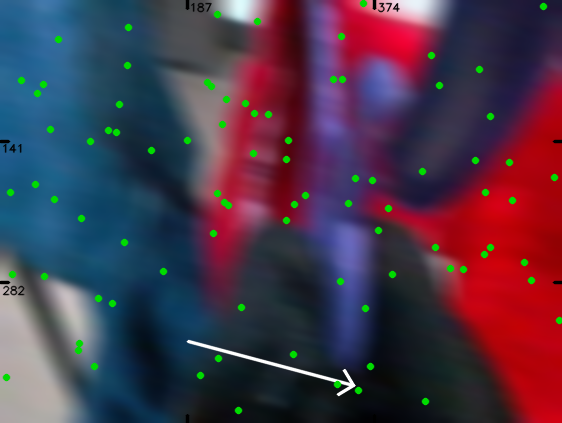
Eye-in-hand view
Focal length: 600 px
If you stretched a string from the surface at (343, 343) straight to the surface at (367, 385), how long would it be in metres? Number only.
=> 0.006
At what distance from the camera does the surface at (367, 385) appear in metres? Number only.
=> 0.066
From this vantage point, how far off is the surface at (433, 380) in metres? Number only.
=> 0.062
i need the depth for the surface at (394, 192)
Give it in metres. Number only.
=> 0.060
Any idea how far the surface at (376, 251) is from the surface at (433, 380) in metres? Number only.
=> 0.021
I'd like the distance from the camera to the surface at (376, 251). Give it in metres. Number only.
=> 0.078
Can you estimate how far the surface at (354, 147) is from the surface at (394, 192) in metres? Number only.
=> 0.010
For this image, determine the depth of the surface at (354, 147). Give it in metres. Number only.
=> 0.068
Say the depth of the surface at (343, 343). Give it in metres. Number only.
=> 0.071
